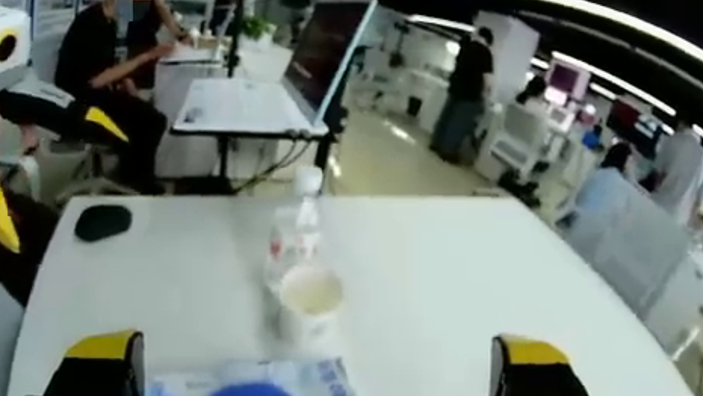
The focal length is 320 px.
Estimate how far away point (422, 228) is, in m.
0.627
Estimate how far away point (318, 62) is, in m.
0.602
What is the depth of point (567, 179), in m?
3.866
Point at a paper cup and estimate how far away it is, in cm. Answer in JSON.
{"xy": [309, 297], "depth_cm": 33.5}
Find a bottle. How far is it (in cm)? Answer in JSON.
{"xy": [295, 230], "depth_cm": 35.2}
